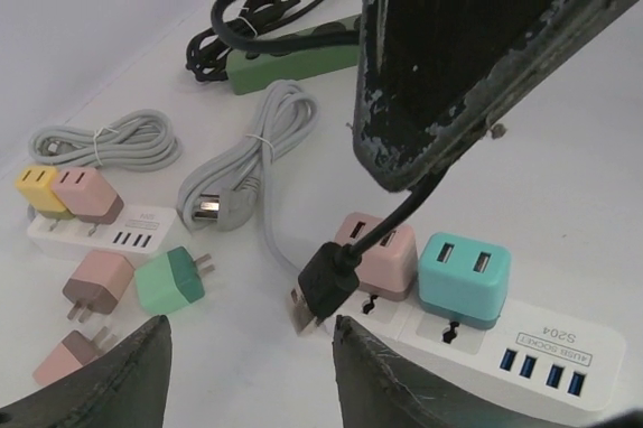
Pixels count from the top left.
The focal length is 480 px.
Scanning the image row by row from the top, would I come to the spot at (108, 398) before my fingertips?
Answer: No
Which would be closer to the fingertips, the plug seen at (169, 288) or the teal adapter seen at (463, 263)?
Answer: The teal adapter
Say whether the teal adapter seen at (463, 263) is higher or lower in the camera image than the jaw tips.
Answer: Higher
